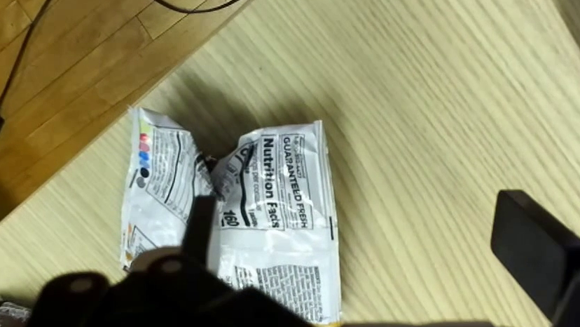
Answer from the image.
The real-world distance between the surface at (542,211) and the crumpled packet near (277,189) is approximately 12 cm.
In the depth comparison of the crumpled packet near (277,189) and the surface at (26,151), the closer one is the crumpled packet near (277,189).
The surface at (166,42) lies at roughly 100 cm from the camera.
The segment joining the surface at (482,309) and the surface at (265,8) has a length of 19 cm.
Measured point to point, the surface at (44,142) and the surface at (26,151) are 6 cm apart.
